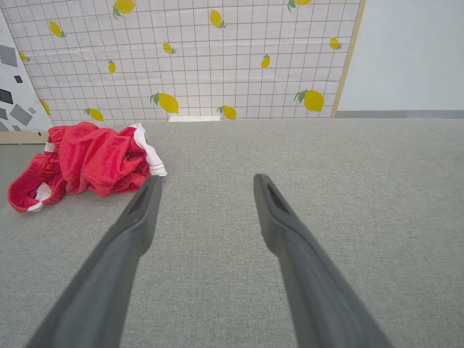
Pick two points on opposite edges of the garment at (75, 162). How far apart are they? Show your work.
Actual size ≈ 17.3 cm
Edge pixels: (22, 173), (152, 147)
Apparent size = √((152 - 22)² + (173 - 147)²) = 133 px
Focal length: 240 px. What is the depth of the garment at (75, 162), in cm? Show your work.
Depth = focal length × actual size / apparent size = 240 × 17.3 / 133 = 31.2 cm
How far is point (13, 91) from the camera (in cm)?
101.2
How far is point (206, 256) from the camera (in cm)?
24.0
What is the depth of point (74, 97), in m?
1.012
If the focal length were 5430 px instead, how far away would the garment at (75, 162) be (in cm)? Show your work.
Depth = focal length × actual size / apparent size = 5430 × 17.3 / 133 = 706.3 cm
